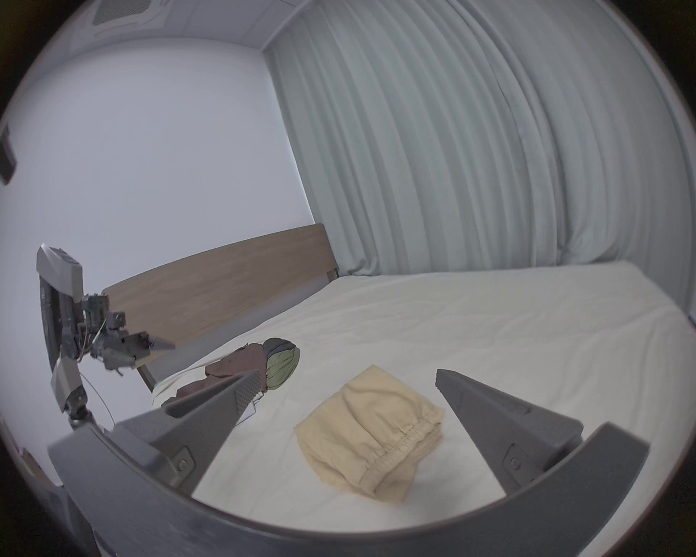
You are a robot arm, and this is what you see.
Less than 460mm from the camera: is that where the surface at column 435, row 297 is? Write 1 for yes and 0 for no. 0
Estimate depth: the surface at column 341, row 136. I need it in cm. approx. 112.0cm
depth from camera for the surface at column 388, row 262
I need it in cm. approx. 130.7cm
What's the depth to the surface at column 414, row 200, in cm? approx. 103.4cm
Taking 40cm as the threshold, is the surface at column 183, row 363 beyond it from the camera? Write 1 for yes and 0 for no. 1
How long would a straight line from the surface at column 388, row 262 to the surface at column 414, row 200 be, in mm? approx. 460mm
